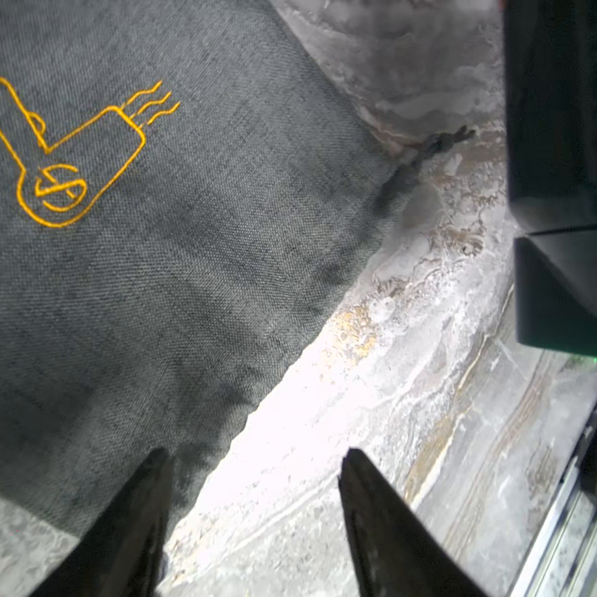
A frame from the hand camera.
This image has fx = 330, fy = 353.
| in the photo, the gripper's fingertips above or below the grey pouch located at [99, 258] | below |
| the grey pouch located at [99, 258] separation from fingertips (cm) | 9 |
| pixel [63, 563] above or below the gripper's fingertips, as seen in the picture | below |
